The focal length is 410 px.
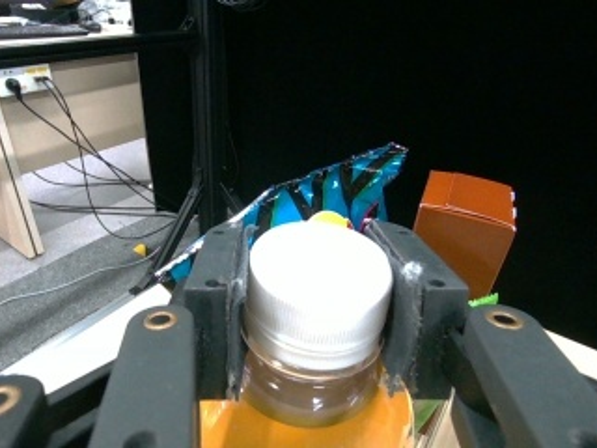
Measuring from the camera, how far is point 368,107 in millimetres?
1087

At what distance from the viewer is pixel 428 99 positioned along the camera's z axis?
3.288 ft

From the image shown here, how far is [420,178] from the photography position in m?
1.093

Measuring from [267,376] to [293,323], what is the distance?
14 mm

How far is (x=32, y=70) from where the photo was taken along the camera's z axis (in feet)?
3.989

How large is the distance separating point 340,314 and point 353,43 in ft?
3.559

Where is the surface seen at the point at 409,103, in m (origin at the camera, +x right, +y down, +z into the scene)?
(0.276, -0.301, 1.028)

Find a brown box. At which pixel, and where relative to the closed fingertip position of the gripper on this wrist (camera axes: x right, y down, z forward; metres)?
(461,230), offset (0.085, -0.004, 0.109)

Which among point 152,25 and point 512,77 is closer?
point 512,77

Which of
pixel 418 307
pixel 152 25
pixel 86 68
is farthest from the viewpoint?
pixel 86 68

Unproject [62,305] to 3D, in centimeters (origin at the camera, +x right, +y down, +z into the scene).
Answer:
(-78.3, 26.9, 129.1)

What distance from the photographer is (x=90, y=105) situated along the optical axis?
1.417 m

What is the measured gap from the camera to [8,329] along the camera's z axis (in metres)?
1.190

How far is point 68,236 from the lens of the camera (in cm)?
159.7

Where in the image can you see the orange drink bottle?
[318, 280]

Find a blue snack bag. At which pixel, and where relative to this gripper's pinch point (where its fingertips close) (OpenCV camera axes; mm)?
[336,193], offset (20, -26, 132)

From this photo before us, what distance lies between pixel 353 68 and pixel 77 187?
1.543 meters

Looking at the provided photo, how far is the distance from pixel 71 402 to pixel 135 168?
1911 millimetres

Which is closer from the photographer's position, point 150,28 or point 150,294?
point 150,294

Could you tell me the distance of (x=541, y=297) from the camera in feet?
3.458
